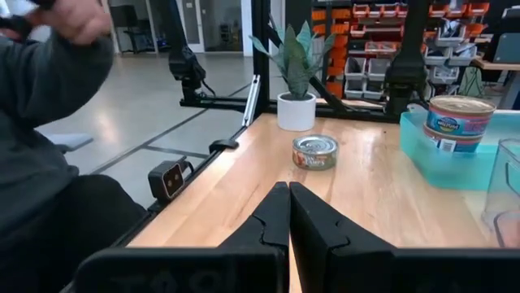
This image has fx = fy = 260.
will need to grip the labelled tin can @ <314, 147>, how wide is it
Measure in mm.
78 mm.
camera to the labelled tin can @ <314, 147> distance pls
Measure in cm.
47.8 cm.
